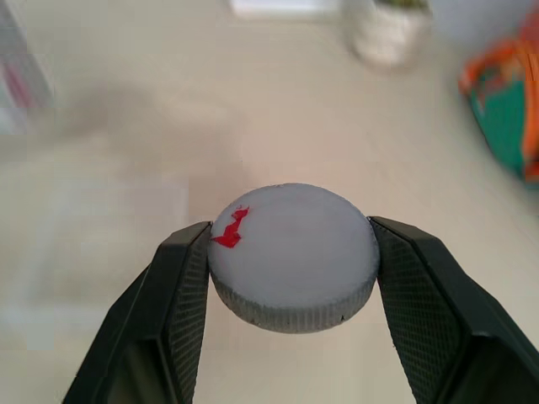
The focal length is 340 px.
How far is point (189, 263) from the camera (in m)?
0.074
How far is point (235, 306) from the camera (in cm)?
8.5
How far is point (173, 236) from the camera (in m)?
0.086
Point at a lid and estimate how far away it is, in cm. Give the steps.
Pixel: (291, 257)
Edge pixels: (208, 258), (379, 258)
Span in the image = 379 - 208 = 171 px
Actual span ≈ 4.6 cm
Depth = focal length * actual span / span in the image = 340 * 4.6 / 171 = 9.1 cm
